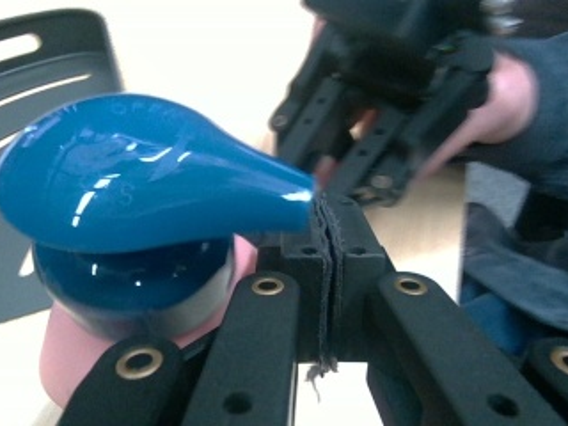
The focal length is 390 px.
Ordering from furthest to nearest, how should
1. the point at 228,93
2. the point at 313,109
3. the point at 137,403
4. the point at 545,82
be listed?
the point at 228,93 > the point at 545,82 > the point at 313,109 > the point at 137,403

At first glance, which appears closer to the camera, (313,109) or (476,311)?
(313,109)

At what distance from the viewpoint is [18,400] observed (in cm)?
16.6

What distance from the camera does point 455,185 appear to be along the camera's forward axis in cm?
26.3

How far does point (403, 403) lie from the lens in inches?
2.57

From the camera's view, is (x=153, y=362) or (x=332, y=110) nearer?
(x=153, y=362)

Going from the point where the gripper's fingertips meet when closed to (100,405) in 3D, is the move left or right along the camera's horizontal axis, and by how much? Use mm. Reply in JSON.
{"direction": "left", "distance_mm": 32}

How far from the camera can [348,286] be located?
3.09 inches

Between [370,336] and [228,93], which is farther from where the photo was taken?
[228,93]

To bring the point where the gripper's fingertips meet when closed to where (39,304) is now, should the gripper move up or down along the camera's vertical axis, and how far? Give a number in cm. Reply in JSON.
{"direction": "down", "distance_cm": 3.8}

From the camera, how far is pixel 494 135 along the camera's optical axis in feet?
0.644

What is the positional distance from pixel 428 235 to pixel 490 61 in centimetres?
11.8

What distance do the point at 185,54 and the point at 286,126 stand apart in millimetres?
207

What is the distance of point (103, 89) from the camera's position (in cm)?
29.3

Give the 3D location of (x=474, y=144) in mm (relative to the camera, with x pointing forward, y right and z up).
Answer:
(212, 105, 38)

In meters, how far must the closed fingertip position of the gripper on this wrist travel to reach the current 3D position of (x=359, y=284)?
0.036

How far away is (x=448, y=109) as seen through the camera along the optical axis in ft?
0.464

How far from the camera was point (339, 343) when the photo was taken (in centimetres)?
8.2

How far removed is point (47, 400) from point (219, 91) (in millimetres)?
232

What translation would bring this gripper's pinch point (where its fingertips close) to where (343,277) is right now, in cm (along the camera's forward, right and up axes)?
(-3.5, 0.3, -0.6)

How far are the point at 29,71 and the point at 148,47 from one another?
3.75 inches

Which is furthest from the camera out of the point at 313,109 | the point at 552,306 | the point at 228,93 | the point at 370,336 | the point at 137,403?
the point at 228,93

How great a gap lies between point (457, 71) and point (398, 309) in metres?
0.116

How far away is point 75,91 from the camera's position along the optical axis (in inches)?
11.40

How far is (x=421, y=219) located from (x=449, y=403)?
0.208m

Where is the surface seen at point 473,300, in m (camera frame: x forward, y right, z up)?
(0.246, 0.121, -0.056)

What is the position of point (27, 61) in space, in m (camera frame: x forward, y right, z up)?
(0.297, -0.200, 0.119)
